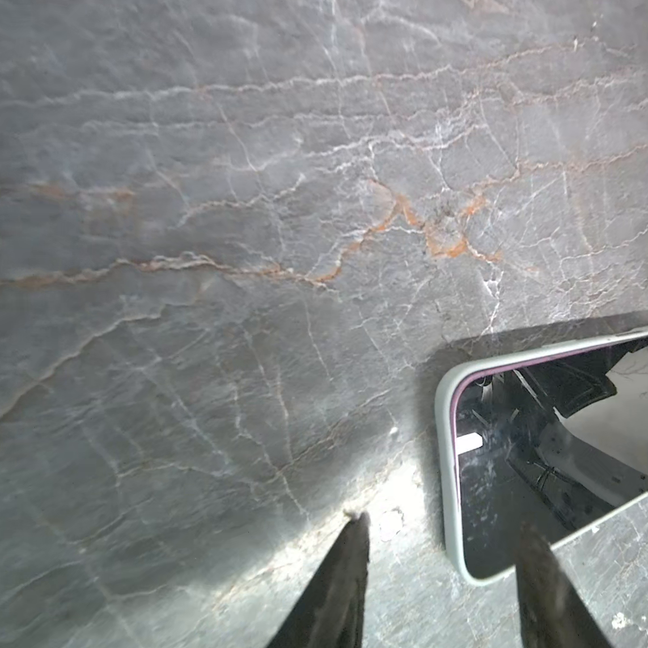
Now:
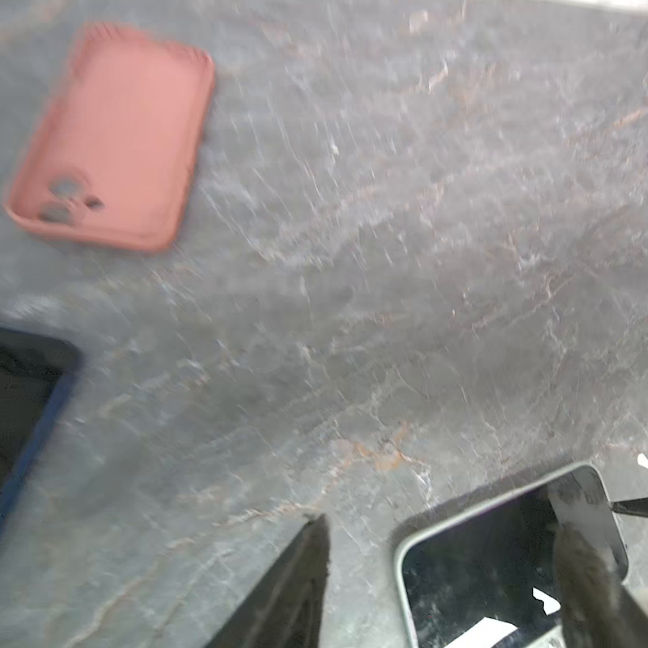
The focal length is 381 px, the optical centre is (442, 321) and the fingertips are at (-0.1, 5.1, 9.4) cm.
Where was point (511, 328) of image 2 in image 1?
[639, 109]
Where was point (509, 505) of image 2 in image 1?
[589, 352]
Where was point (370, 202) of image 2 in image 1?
out of view
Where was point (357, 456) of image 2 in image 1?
[399, 222]
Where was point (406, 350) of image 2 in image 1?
[498, 74]
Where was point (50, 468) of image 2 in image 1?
out of view
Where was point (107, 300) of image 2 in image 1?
out of view
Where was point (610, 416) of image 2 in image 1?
out of view
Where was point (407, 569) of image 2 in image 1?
[460, 411]
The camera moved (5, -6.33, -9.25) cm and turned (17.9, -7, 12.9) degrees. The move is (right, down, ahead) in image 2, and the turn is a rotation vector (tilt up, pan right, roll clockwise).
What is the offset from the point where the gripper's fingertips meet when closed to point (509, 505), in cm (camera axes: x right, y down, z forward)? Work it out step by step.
Same point in image 1: (589, 352)
Lens distortion: small
Corrected for the turn = (589, 352) rotated by (-17.9, 7, -12.9) degrees = (676, 439)
Disparity in x = 676 - 509 = 167 px
Pixels from centre = 676 - 442 = 234 px
Depth = (focal length * move right - pixels from centre * move ahead) / disparity = (381 * 5 - 234 * (-9.25)) / 167 = (1905 - (-2164.5)) / 167 = 4069.5 / 167 = 24.4 cm
Right of the camera ≈ 4.3 cm
Down from the camera ≈ 11.0 cm
From the fingertips = (right, down, depth) - fingertips = (4.3, 11.0, 24.4) - (-0.1, 5.1, 9.4) = (4.4, 5.9, 15.0) cm
Between the fingers? no
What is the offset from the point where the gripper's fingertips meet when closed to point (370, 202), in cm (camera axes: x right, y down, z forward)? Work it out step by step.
Same point in image 1: out of view, so can't triangulate
Depth ≈ 28.4 cm
Right of the camera ≈ -5.4 cm
Down from the camera ≈ -8.3 cm
From the fingertips = (right, down, depth) - fingertips = (-5.4, -8.3, 28.4) - (-0.1, 5.1, 9.4) = (-5.3, -13.4, 19.0) cm
Between the fingers? no
